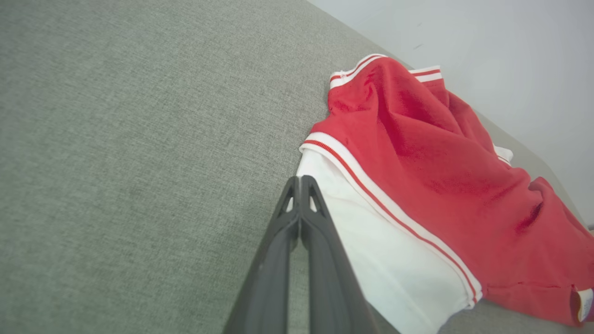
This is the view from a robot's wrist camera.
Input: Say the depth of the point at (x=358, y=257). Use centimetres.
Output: 13.8
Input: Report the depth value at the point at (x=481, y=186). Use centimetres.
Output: 20.1
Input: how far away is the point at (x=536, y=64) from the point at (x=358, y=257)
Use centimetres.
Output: 71.5
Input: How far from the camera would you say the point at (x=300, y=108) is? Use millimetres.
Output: 186
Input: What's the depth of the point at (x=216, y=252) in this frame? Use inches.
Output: 4.8
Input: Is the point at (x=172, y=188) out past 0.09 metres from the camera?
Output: yes
